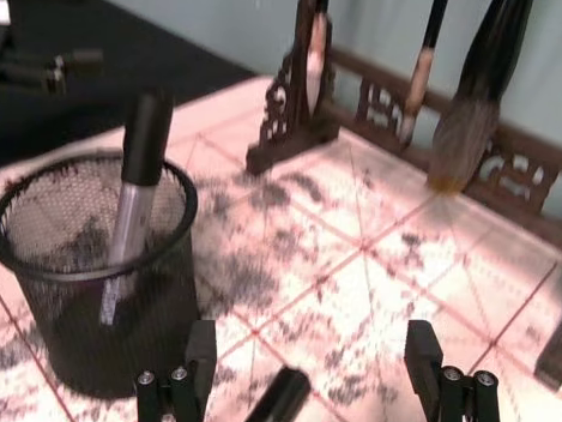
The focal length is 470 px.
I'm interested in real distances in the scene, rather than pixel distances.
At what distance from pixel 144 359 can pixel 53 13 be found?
0.632 meters

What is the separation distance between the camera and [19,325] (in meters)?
0.281

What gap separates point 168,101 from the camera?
0.743 ft

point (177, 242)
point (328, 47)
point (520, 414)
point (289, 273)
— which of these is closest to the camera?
point (177, 242)

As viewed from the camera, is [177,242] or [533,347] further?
[533,347]

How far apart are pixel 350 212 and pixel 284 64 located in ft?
0.417

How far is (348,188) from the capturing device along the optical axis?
1.297ft

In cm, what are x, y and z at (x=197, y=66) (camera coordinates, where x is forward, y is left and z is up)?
(56.8, 10.2, 17.6)

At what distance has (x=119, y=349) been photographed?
22.7 centimetres

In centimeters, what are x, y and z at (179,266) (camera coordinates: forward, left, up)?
(22.8, 4.8, -2.6)

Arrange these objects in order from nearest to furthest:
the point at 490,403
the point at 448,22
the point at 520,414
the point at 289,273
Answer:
the point at 490,403
the point at 520,414
the point at 289,273
the point at 448,22

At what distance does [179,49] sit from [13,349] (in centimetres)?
44.1

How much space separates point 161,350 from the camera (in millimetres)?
245

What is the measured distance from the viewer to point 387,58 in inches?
17.38

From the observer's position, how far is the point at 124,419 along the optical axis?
244 mm

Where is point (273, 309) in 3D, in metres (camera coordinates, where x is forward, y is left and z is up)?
(0.298, 0.004, -0.061)

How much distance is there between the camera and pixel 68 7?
0.704 m

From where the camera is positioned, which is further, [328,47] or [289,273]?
[328,47]

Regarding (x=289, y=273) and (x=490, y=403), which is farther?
(x=289, y=273)

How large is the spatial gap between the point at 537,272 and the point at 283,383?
0.675ft

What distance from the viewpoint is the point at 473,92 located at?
0.250 metres

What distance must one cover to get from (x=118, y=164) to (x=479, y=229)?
0.267 meters

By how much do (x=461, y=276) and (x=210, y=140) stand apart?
0.251m
